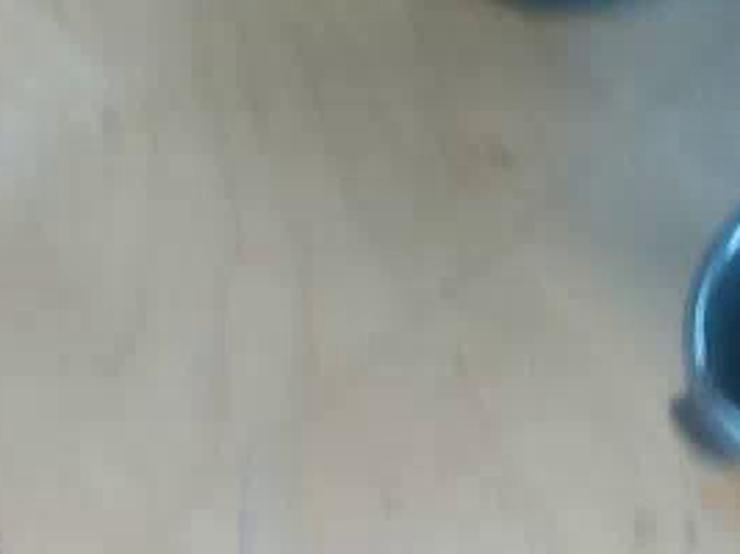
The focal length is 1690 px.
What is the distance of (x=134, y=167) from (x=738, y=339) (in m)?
0.124

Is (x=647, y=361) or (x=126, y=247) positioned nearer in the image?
(x=647, y=361)

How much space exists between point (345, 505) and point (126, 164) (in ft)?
0.274

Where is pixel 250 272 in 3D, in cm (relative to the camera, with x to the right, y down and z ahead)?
(-2.1, -0.1, 29.8)

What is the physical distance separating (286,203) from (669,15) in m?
0.076

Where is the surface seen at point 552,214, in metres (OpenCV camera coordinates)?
(0.031, -0.011, 0.289)

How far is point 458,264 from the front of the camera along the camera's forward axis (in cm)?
28.8

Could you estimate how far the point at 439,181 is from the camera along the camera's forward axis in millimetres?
297

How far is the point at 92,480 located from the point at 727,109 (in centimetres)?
12.5

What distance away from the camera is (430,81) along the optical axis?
1.012 feet

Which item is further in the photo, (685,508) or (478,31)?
(478,31)

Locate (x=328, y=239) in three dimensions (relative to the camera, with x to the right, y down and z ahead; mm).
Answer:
(-7, -7, 297)

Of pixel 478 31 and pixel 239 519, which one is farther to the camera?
pixel 478 31

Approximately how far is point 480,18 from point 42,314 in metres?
0.096

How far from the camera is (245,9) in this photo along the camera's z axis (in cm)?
32.8

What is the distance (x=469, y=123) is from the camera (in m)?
0.302

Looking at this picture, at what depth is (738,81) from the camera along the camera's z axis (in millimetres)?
292

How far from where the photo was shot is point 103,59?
33.0cm

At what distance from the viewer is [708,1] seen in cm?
30.2

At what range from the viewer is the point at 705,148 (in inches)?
11.31
